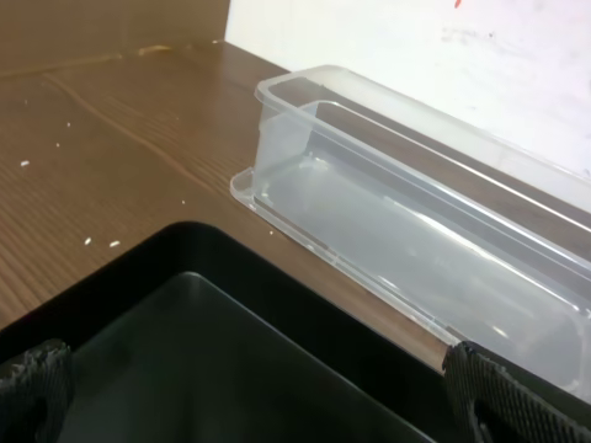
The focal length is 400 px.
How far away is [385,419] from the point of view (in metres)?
0.234

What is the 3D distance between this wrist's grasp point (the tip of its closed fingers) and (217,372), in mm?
148

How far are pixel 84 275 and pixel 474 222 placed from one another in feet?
0.832

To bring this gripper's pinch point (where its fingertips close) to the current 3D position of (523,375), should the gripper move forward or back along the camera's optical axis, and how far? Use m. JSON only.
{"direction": "back", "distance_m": 0.019}

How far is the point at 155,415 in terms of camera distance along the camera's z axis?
201mm

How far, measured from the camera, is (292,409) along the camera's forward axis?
0.734 feet

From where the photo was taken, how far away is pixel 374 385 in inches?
9.39

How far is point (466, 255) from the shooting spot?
0.278 metres

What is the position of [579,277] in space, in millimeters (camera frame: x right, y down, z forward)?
(158, 31, 237)

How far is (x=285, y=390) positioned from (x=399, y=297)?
12.3 centimetres

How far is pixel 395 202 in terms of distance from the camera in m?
0.283

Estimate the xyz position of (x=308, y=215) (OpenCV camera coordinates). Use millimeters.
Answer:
(10, -5, 332)

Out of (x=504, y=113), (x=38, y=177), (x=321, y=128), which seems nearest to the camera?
(x=321, y=128)

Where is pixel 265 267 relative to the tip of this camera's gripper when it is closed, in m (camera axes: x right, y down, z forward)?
(-0.009, -0.005, 0.152)

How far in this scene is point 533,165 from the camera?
13.39 inches

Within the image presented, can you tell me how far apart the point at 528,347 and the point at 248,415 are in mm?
203

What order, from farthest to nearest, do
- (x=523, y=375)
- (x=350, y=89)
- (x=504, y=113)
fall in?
(x=504, y=113) → (x=350, y=89) → (x=523, y=375)

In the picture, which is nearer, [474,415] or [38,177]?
[474,415]

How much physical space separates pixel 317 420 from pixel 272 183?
18.5 centimetres

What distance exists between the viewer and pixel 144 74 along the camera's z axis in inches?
20.02

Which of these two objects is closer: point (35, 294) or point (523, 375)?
point (523, 375)

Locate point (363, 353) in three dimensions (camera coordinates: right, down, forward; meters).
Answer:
(0.039, 0.076, 0.233)

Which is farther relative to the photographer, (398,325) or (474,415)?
(398,325)

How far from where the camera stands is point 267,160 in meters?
0.328

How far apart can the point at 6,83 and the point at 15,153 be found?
0.148 metres

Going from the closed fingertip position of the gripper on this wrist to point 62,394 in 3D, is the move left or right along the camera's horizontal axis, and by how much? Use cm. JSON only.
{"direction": "left", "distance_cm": 4.2}
